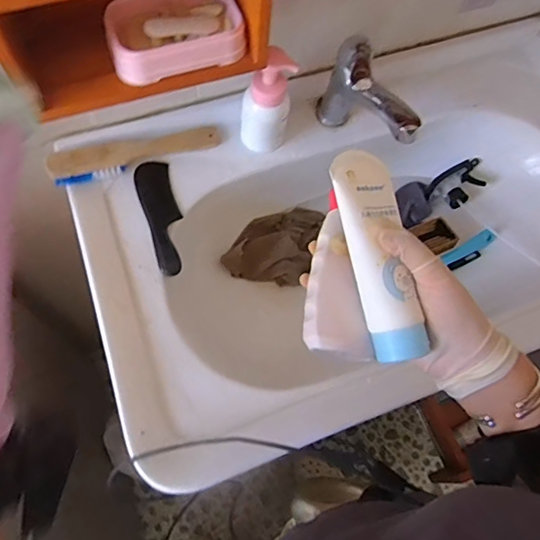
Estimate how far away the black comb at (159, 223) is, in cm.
66.9
